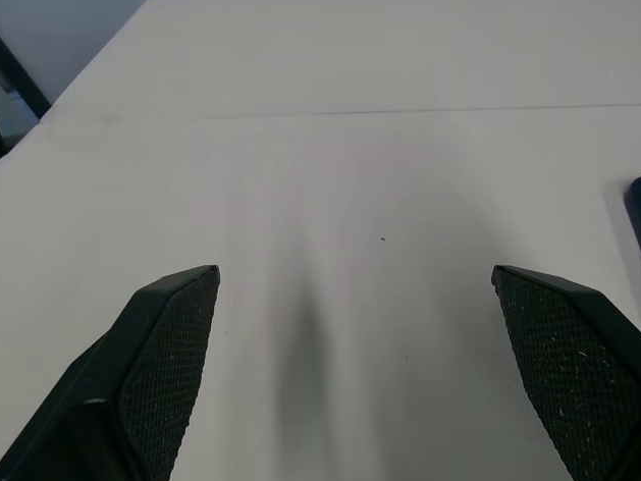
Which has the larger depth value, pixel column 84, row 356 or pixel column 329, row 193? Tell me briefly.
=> Pixel column 329, row 193 is the more distant one.
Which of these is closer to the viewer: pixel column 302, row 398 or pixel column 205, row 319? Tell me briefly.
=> Pretty sure it's pixel column 205, row 319.
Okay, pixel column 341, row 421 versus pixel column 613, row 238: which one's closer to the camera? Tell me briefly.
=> Closer: pixel column 341, row 421
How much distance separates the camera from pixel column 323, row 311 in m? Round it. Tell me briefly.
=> 0.17 m, roughly.
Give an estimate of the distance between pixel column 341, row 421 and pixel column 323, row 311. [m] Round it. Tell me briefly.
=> Somewhere around 0.05 m.
